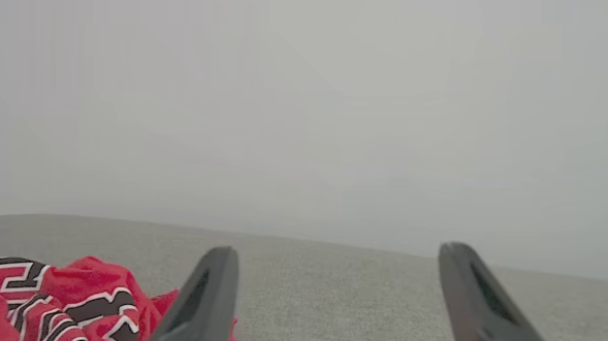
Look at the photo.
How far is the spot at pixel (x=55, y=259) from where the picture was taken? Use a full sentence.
In this image, the depth of the spot at pixel (x=55, y=259) is roughly 41.9 centimetres.
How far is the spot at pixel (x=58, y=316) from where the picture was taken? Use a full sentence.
In this image, the depth of the spot at pixel (x=58, y=316) is roughly 27.5 centimetres.
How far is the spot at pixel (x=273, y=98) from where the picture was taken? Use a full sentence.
In this image, the depth of the spot at pixel (x=273, y=98) is roughly 57.7 centimetres.
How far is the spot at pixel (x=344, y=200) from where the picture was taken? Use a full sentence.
In this image, the depth of the spot at pixel (x=344, y=200) is roughly 62.5 centimetres.
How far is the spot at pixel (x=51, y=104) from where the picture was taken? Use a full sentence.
In this image, the depth of the spot at pixel (x=51, y=104) is roughly 58.3 centimetres.
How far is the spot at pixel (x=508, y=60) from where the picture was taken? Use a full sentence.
In this image, the depth of the spot at pixel (x=508, y=60) is roughly 55.7 centimetres.
